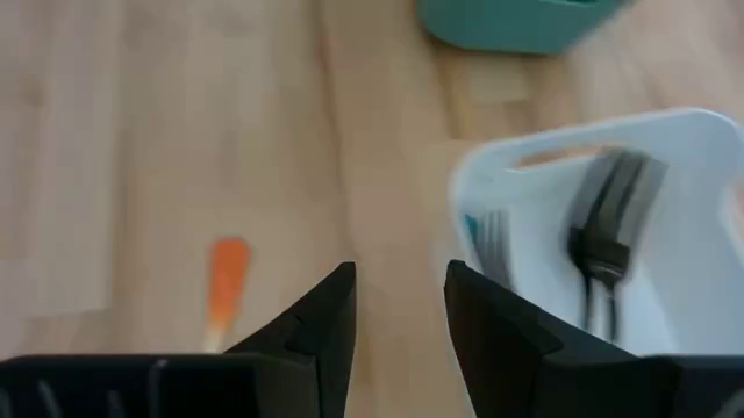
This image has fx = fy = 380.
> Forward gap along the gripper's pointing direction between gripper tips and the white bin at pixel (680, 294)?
87 millimetres
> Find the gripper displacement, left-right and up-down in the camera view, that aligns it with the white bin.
right: 167 millimetres; down: 64 millimetres
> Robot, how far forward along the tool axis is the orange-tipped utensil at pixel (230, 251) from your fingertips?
96 millimetres
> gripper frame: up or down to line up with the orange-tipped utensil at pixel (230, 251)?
down
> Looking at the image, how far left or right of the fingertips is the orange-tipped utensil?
left: 89 millimetres
